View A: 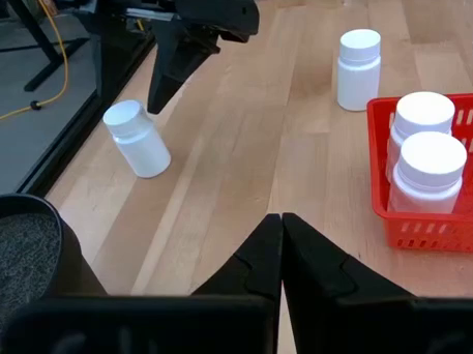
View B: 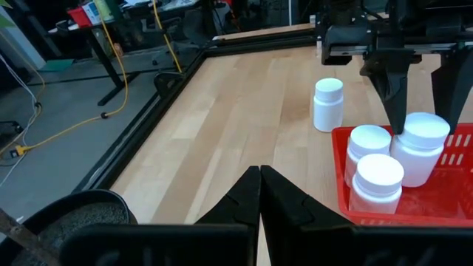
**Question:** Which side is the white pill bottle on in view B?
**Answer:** right

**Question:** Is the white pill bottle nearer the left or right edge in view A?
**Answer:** left

